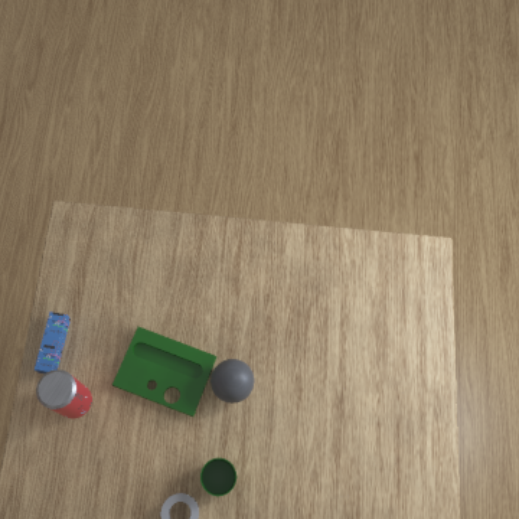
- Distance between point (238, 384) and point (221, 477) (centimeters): 14.5 centimeters
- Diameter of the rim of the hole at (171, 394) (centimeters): 2.6 centimeters
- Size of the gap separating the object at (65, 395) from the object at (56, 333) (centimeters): 2.4 centimeters
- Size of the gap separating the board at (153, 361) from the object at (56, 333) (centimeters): 9.0 centimeters
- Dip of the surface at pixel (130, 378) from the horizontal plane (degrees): 0 degrees
